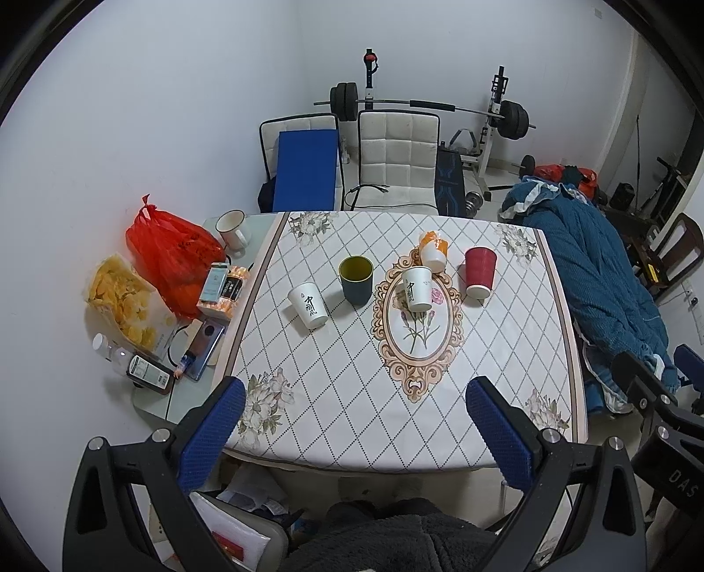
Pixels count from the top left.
<question>Check whether the distance from the camera to pixel column 320, row 265 is below 40 centimeters. Reply YES or NO.</question>
<answer>NO</answer>
<question>Quick one: depth of pixel column 266, row 351?</question>
<answer>59.3 centimeters</answer>
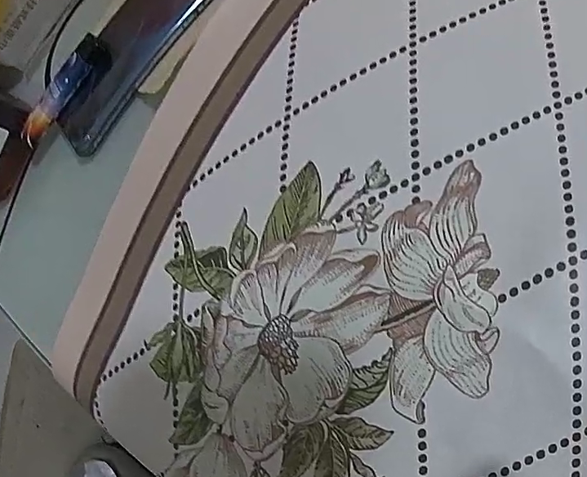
<question>Check whether the distance from the camera to pixel column 406, row 356 is below 8 centimeters. Reply YES or NO.</question>
<answer>NO</answer>
<question>Quick one: depth of pixel column 228, row 10?</question>
<answer>25.2 centimeters</answer>
